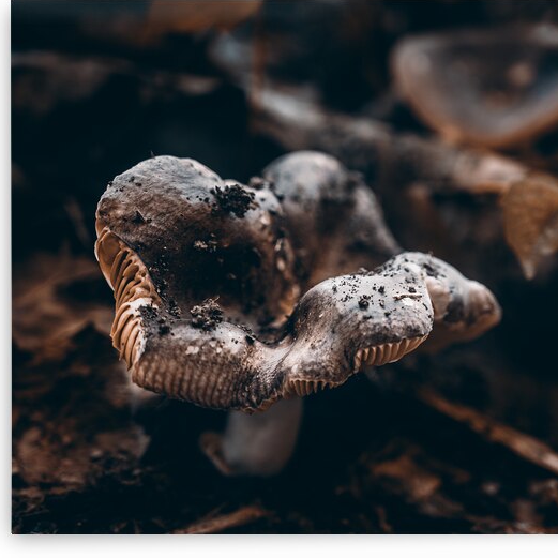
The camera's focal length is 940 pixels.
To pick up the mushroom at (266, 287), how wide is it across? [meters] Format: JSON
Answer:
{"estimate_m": 0.073}
